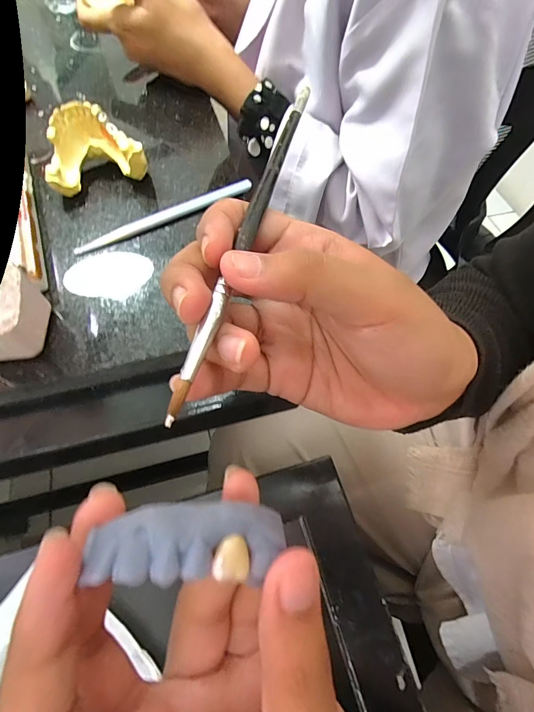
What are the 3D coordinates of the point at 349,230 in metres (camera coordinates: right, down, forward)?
(0.085, -0.128, 0.368)

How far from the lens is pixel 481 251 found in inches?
22.26

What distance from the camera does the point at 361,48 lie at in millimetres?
276

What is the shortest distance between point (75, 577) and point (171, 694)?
0.058 m

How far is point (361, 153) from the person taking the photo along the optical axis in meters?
0.325

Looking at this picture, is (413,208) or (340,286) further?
(413,208)

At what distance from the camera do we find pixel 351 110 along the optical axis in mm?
326

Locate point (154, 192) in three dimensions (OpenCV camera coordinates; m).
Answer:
(-0.089, -0.130, 0.285)

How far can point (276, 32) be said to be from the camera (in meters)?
0.323

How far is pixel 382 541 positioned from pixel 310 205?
0.346 meters

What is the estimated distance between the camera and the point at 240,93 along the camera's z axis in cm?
33.4

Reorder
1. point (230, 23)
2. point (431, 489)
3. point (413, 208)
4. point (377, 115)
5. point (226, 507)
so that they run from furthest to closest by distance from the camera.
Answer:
point (230, 23) → point (413, 208) → point (431, 489) → point (377, 115) → point (226, 507)

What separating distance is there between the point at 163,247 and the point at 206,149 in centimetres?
11.8

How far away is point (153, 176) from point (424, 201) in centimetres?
26.8

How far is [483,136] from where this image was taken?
33.5cm

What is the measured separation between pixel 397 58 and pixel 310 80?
0.314 feet

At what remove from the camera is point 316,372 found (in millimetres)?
152

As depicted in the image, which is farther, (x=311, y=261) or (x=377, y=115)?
(x=377, y=115)

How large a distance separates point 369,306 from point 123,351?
15.4 centimetres

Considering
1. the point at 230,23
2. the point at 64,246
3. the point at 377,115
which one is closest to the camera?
the point at 64,246

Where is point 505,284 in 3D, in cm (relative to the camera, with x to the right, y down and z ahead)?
(16.4, -4.9, 24.7)

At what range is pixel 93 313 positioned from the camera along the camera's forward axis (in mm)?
225

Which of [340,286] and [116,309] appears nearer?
[340,286]
